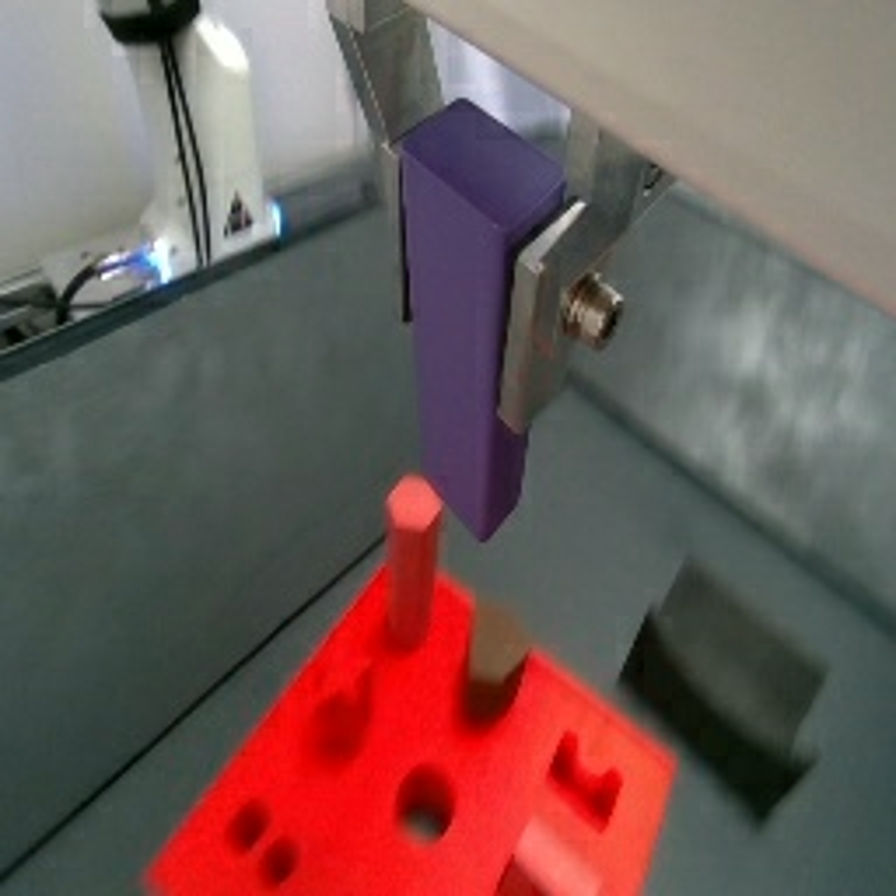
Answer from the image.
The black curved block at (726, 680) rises 6.5 cm from the tabletop.
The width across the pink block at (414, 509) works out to 2.6 cm.
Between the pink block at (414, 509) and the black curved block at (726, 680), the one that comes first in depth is the pink block.
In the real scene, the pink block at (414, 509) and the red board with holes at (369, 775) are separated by 12.8 cm, point to point.
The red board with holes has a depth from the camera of 33.8 cm.
